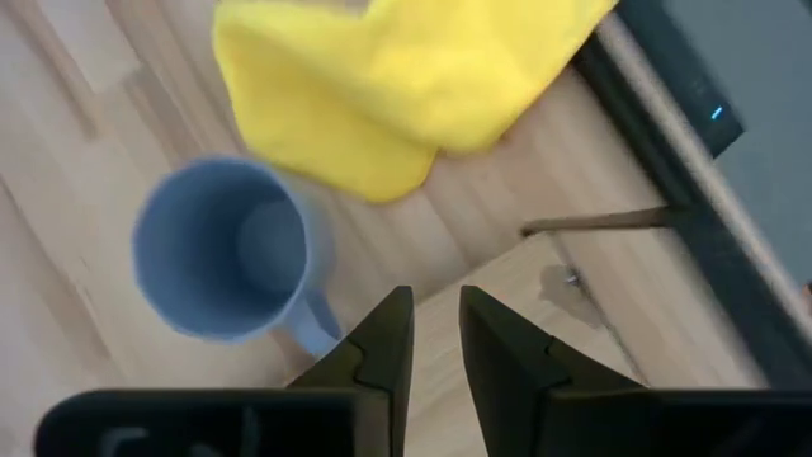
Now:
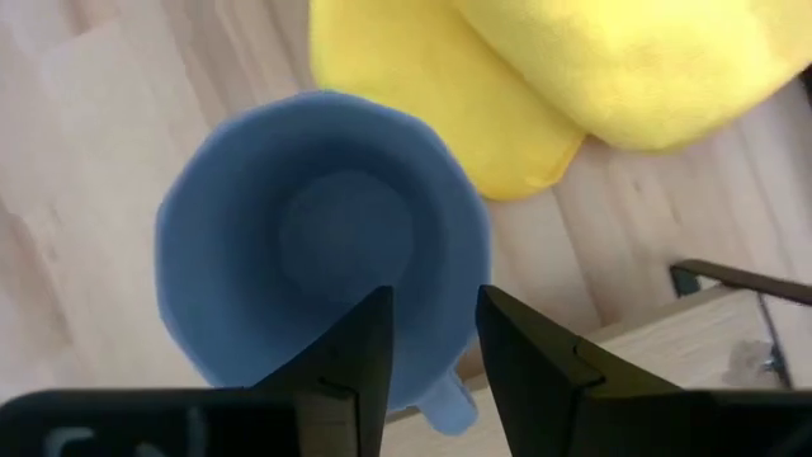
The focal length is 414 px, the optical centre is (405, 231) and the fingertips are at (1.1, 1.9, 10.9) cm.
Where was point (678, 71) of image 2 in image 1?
[467, 97]
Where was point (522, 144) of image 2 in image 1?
[390, 163]
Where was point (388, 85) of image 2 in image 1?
[290, 139]
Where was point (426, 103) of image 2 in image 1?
[318, 147]
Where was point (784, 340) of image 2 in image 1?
[577, 261]
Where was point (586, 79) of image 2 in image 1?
[411, 114]
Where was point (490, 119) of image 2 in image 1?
[366, 151]
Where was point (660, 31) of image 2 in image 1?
[447, 76]
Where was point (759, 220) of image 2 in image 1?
[574, 182]
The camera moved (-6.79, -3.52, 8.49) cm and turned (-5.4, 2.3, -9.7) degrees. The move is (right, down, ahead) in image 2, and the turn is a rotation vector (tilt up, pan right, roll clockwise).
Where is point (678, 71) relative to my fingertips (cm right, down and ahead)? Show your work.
Same point in image 1: (467, 97)
Lens distortion: small
Corrected for the turn = (467, 97) rotated by (5.4, -2.3, 9.7) degrees = (478, 65)
Parallax in x = 478 − 678 = -200 px
Pixels from centre = 478 − 405 = 73 px
Depth = (focal length × move right − pixels from centre × move ahead) ÷ parallax = (414 × (-6.79) − 73 × 8.49) ÷ (-200) = (-2811.06 − 619.77) ÷ (-200) = -3430.83 ÷ (-200) = 17.2 cm
Right of the camera ≈ 11.5 cm
Down from the camera ≈ -6.7 cm
From the fingertips = (right, down, depth) − fingertips = (11.5, -6.7, 17.2) − (1.1, 1.9, 10.9) = (10.4, -8.6, 6.3) cm
If I closed now, would that point be between the fingertips? no
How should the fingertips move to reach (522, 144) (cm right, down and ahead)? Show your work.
Same point in image 1: (390, 163)
Lens distortion: small
Corrected for the turn = (390, 163) rotated by (5.4, -2.3, 9.7) degrees = (388, 119)
Parallax in x = 388 − 522 = -134 px
Pixels from centre = 388 − 405 = -17 px
Depth = (focal length × move right − pixels from centre × move ahead) ÷ parallax = (414 × (-6.79) − (-17) × 8.49) ÷ (-134) = (-2811.06 − (-144.33)) ÷ (-134) = -2666.73 ÷ (-134) = 19.9 cm
Right of the camera = (x − centre x) × depth ÷ focal length = (522 − 405) × 19.9 ÷ 414 = 5.6 cm
Down from the camera = (y − centre y) × depth ÷ focal length = (144 − 231) × 19.9 ÷ 414 = -4.2 cm
From the fingertips = (right, down, depth) − fingertips = (5.6, -4.2, 19.9) − (1.1, 1.9, 10.9) = (4.5, -6.1, 9.0) cm
If I closed now, would that point be between the fingertips? no
